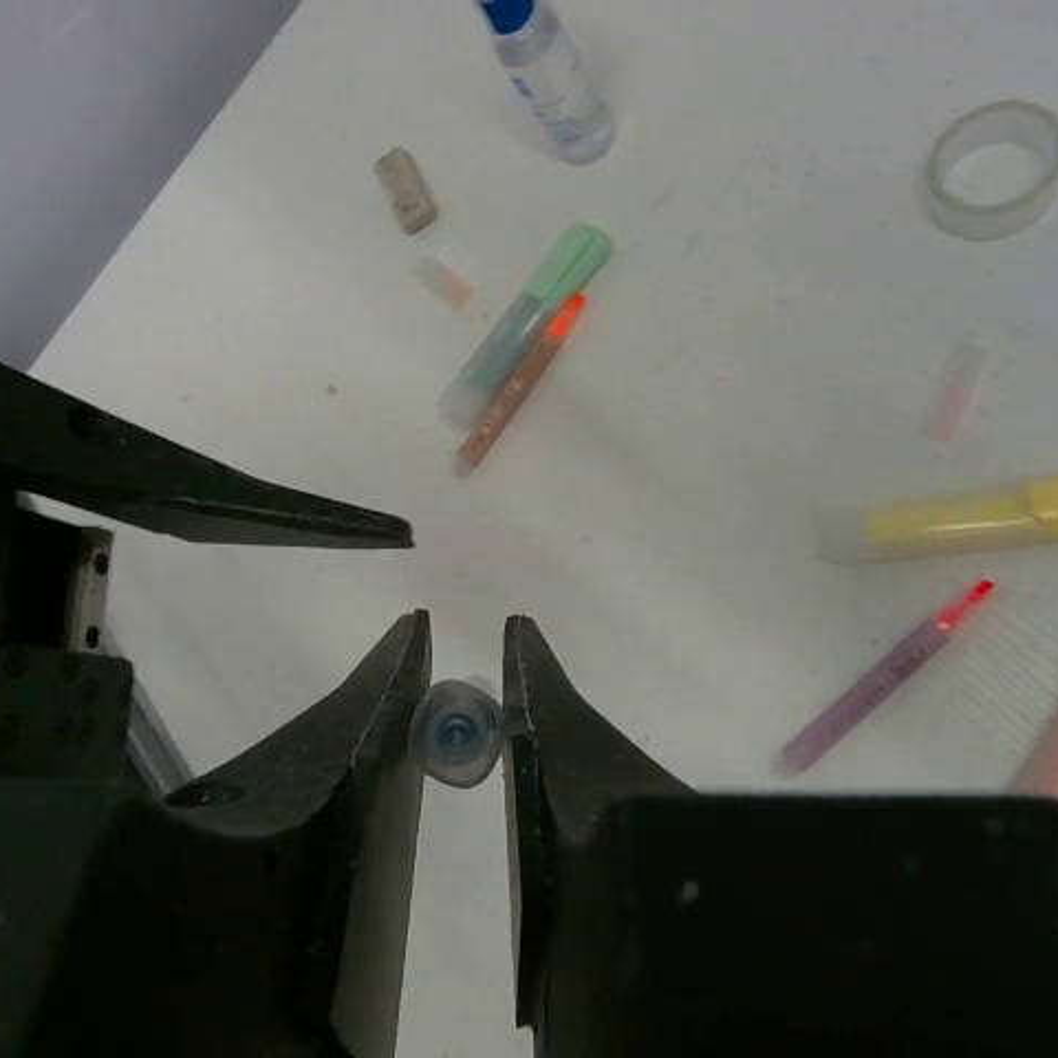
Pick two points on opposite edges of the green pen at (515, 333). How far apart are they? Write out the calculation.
Physical span ≈ 12.1 cm
Edge pixels: (445, 420), (598, 231)
Apparent span = √((598 − 445)² + (420 − 231)²) = 243 px
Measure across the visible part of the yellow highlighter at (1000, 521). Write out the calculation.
Physical span ≈ 2.0 cm
Edge pixels: (997, 491), (1003, 546)
Apparent span = √((1003 − 997)² + (546 − 491)²) = 55 px
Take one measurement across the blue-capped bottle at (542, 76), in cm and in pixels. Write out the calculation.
Physical span ≈ 3.3 cm
Edge pixels: (519, 90), (580, 56)
Apparent span = √((580 − 519)² + (90 − 56)²) = 70 px
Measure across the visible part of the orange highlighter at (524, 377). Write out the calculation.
Physical span ≈ 10.8 cm
Edge pixels: (457, 472), (582, 297)
Apparent span = √((582 − 457)² + (472 − 297)²) = 215 px
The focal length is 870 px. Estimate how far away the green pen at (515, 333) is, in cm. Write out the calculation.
Distance = focal length × physical span / apparent span = 870 × 12.1 / 243 = 43.3 cm
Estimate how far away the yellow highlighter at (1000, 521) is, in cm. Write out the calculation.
Distance = focal length × physical span / apparent span = 870 × 2.0 / 55 = 31.6 cm
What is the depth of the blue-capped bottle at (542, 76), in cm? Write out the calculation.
Distance = focal length × physical span / apparent span = 870 × 3.3 / 70 = 41.0 cm
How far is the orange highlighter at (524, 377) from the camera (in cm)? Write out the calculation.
Distance = focal length × physical span / apparent span = 870 × 10.8 / 215 = 43.7 cm
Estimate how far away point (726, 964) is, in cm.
3.1
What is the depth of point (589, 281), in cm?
43.4
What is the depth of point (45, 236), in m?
0.631
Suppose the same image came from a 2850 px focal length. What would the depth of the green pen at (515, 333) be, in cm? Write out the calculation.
Distance = focal length × physical span / apparent span = 2850 × 12.1 / 243 = 141.9 cm
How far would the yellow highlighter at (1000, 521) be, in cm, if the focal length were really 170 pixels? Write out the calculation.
Distance = focal length × physical span / apparent span = 170 × 2.0 / 55 = 6.2 cm
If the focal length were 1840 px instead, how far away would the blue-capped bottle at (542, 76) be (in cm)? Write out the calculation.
Distance = focal length × physical span / apparent span = 1840 × 3.3 / 70 = 86.7 cm
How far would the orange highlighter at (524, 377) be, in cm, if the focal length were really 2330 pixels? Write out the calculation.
Distance = focal length × physical span / apparent span = 2330 × 10.8 / 215 = 117.0 cm
